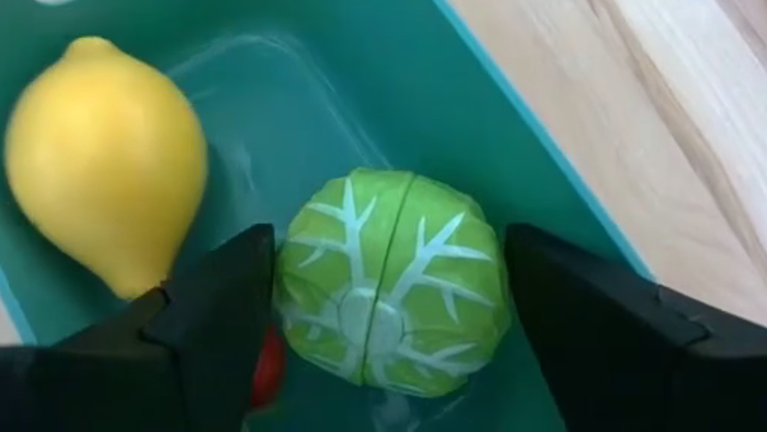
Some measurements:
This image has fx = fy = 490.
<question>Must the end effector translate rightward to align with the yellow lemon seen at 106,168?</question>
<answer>no</answer>
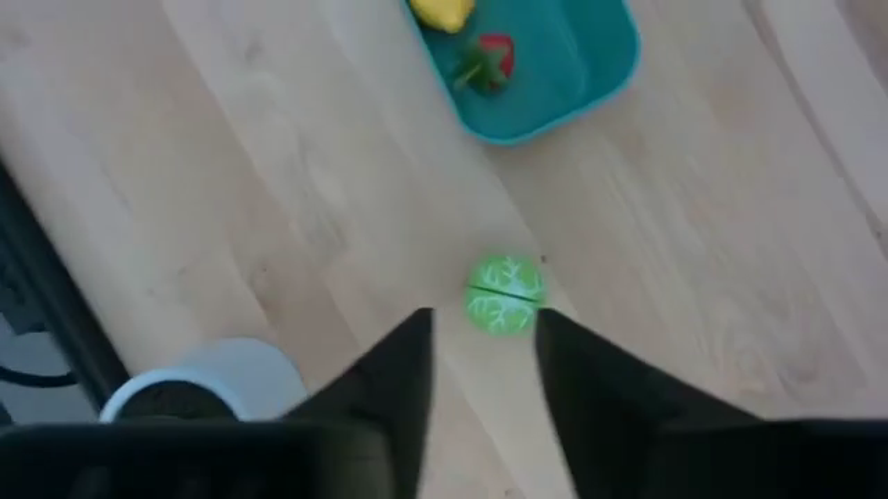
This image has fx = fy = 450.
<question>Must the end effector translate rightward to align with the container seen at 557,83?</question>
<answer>yes</answer>
